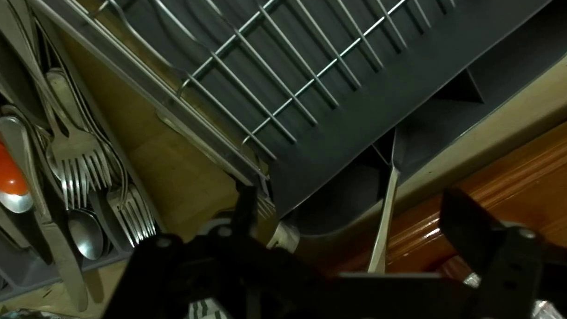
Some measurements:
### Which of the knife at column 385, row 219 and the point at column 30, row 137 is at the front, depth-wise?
the knife at column 385, row 219

